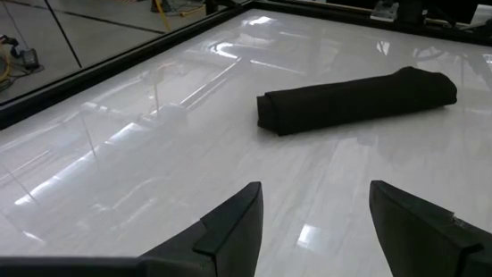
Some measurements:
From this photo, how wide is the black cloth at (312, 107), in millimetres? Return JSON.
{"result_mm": 50}
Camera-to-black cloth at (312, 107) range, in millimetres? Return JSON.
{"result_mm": 333}
